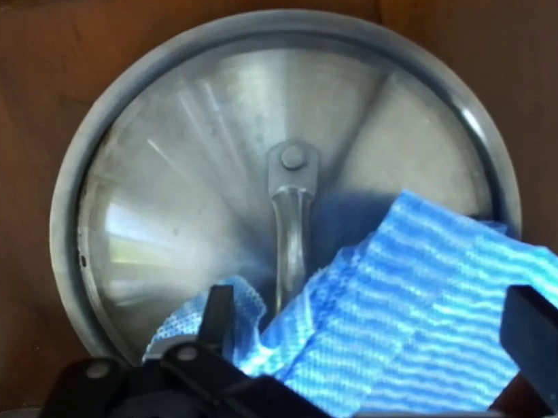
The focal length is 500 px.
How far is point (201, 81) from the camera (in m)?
0.19
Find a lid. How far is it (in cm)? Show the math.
Pixel: (206, 194)
Edge pixels: (50, 232), (473, 93)
Apparent size = sqrt((473 - 50)^2 + (232 - 93)^2) = 445 px
Physical size: about 17.4 cm
Depth = focal length * physical size / apparent size = 500 * 17.4 / 445 = 19.6 cm
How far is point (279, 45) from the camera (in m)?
0.18
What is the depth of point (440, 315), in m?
0.19
